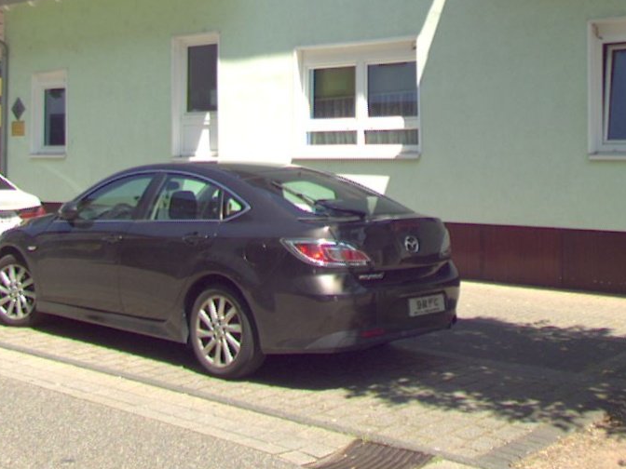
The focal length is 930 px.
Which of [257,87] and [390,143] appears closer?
[390,143]

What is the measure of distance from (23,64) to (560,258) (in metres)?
10.3

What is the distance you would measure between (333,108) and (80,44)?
511 centimetres

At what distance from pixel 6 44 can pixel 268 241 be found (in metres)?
12.1

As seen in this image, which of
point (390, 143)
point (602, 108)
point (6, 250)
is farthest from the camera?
point (390, 143)

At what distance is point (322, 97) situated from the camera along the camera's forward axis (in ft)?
40.4

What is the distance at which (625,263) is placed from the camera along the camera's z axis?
953cm

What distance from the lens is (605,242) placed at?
965cm

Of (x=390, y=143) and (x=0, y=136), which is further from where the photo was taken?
(x=0, y=136)

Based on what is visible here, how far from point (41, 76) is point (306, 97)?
19.6 ft

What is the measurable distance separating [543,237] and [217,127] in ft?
17.4

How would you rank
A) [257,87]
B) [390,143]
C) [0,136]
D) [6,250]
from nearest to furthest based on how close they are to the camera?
[6,250], [390,143], [257,87], [0,136]

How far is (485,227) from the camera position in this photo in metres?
10.5

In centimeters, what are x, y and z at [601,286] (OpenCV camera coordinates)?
(300, 51, 970)

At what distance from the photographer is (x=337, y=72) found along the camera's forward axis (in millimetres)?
12097

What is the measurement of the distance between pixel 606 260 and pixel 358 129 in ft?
11.7

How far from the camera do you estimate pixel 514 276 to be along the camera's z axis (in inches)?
407

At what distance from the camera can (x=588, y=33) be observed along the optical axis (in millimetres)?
9549

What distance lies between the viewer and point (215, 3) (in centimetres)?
1303

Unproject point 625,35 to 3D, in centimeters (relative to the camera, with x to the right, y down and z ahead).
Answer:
(326, -201, 943)

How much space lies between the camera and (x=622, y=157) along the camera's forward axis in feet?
30.8

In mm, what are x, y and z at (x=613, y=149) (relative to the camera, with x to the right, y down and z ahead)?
(3141, -864, 9614)

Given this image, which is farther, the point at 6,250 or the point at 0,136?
the point at 0,136
